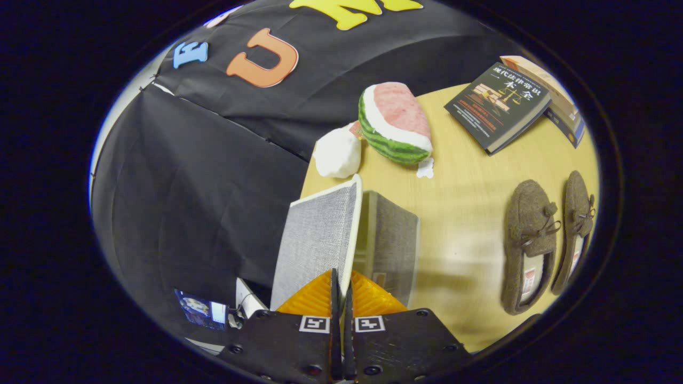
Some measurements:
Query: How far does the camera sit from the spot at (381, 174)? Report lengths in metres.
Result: The spot at (381, 174) sits about 0.43 metres away.
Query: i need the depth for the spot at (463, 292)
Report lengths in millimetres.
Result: Around 190 millimetres.
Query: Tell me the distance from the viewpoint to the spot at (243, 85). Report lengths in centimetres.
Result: About 50 centimetres.
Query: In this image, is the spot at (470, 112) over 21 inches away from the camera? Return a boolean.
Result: false
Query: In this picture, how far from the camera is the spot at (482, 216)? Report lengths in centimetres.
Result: The camera is 23 centimetres from the spot at (482, 216).
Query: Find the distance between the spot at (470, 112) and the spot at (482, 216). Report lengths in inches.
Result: I'd say 10 inches.
